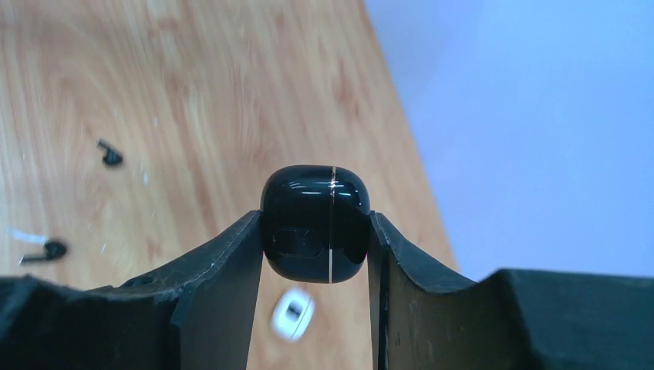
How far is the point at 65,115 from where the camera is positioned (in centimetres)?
32.5

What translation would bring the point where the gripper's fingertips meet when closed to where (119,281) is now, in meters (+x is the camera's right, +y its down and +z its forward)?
(-0.189, 0.076, 0.164)

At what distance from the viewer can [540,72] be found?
48.8 cm

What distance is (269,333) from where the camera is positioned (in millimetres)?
384

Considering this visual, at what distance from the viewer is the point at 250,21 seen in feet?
1.64

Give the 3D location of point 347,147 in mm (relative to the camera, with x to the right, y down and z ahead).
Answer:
(39, -58, 545)

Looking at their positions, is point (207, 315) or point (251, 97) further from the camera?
point (251, 97)

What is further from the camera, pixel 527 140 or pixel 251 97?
pixel 527 140

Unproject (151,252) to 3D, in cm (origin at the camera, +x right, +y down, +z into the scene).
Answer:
(-17.6, 7.1, 33.6)

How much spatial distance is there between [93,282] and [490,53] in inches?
24.19

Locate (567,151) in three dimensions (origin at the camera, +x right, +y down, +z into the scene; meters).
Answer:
(0.356, -0.046, 0.479)

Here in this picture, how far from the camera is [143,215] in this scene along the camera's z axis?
13.44 inches

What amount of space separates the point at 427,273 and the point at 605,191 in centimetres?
52.2

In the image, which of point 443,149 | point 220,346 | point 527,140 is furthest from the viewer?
point 443,149

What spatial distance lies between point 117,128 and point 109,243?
0.12 metres

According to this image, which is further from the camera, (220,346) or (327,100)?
(327,100)

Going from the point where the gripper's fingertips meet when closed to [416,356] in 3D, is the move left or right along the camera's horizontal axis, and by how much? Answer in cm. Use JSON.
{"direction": "right", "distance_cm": 2.4}

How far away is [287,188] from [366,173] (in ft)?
1.44

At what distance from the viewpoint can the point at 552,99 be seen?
1.578 ft

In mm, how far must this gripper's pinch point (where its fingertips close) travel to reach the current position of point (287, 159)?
326

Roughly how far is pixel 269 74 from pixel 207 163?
0.583 feet

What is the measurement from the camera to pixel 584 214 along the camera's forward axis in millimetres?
475

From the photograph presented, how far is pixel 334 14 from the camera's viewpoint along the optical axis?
0.63 m

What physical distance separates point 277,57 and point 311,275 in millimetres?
449

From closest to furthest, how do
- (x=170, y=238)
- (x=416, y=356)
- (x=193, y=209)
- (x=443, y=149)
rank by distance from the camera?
(x=416, y=356), (x=170, y=238), (x=193, y=209), (x=443, y=149)

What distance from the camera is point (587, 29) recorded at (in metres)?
0.44

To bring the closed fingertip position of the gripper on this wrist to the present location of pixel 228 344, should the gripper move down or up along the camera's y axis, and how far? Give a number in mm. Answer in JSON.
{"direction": "down", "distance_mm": 29}
